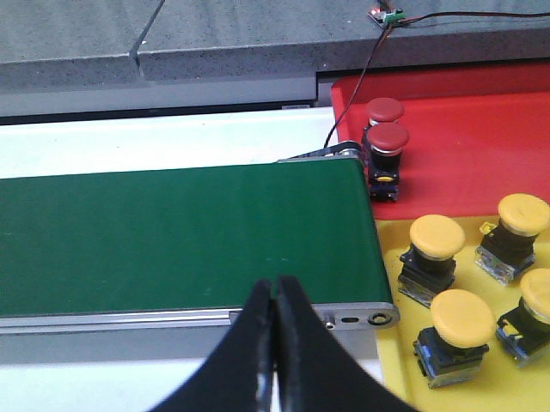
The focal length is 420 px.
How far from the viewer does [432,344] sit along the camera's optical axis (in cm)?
28.7

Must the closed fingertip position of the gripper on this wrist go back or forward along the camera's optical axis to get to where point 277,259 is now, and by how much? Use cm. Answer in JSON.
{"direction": "forward", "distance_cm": 19.8}

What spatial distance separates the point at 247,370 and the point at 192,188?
1.027 ft

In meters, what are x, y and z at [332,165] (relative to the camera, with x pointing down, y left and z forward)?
(-0.028, -0.054, 0.381)

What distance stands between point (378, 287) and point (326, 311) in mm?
39

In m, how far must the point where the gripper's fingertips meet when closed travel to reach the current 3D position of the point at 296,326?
0.03

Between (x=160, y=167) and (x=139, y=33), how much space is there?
0.19 meters

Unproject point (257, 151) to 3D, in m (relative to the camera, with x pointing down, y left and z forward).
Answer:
(-0.055, 0.018, 0.520)

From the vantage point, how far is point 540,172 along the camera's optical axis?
0.45 m

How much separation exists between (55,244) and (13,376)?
11.1cm

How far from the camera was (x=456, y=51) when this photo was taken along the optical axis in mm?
505

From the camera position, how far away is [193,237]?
33.6cm

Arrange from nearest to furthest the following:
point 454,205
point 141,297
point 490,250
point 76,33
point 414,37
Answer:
1. point 141,297
2. point 490,250
3. point 454,205
4. point 414,37
5. point 76,33

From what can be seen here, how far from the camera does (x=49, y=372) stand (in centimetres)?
34.0

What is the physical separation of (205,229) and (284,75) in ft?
0.91

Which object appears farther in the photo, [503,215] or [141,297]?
[503,215]

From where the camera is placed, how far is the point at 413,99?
561 mm

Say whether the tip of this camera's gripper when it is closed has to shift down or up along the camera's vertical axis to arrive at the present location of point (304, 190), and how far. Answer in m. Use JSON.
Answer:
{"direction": "up", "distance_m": 0.036}

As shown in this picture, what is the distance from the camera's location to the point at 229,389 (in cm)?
6.6

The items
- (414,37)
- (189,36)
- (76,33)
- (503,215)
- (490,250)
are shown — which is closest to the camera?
(503,215)

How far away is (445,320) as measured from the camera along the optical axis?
10.19 inches

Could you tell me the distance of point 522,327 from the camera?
0.29 metres

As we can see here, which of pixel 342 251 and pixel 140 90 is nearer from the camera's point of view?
pixel 342 251

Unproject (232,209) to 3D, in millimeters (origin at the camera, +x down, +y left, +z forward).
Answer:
(12, 33, 353)

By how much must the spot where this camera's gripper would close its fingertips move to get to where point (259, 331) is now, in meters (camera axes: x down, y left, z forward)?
(-0.005, 0.006, -0.032)

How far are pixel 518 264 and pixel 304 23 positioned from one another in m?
0.37

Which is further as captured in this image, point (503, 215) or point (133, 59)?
point (133, 59)
